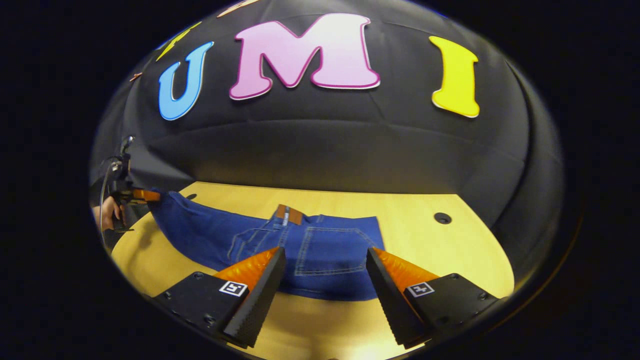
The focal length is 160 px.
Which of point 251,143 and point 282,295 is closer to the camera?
point 282,295

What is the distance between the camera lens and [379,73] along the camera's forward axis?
27.4 cm

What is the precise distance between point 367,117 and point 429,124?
18.1 centimetres

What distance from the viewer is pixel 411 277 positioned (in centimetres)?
8.2

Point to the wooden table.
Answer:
(450,250)

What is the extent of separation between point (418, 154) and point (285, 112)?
390 millimetres

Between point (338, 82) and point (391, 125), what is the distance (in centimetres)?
17.8

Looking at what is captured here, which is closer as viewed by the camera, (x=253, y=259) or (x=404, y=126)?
(x=253, y=259)

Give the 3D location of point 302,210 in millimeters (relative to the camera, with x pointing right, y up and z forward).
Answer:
(-51, -85, 440)

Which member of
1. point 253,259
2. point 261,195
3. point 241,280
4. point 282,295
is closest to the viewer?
point 241,280

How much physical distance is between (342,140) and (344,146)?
22 mm

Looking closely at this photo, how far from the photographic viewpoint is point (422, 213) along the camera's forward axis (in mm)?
382

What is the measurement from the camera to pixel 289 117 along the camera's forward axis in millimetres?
375

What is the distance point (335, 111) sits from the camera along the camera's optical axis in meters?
0.354

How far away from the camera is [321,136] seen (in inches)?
15.84

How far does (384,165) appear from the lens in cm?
43.6

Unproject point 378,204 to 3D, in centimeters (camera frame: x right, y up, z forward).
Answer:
(17.0, -7.0, 44.9)

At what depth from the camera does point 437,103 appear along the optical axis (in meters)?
0.288
